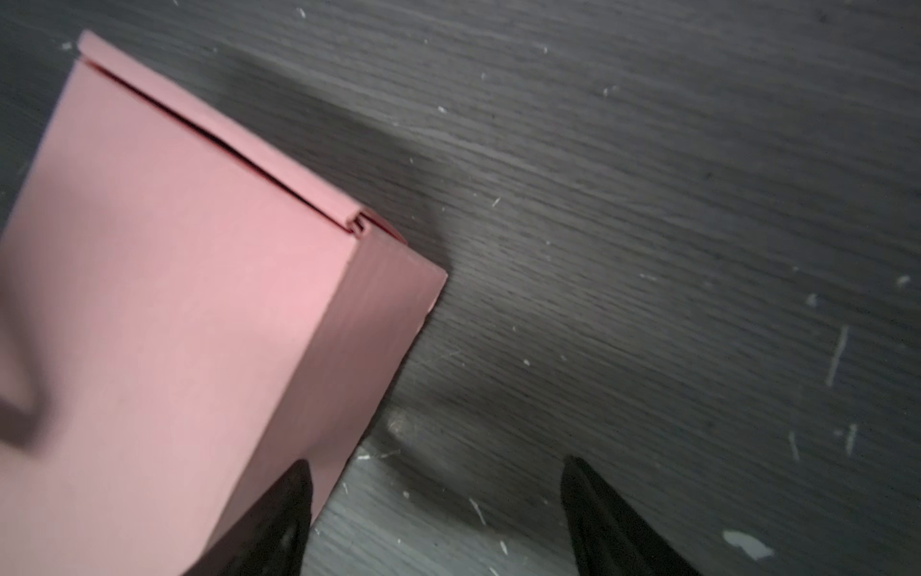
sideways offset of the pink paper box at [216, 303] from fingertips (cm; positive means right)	-5.6
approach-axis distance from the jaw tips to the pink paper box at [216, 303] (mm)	12
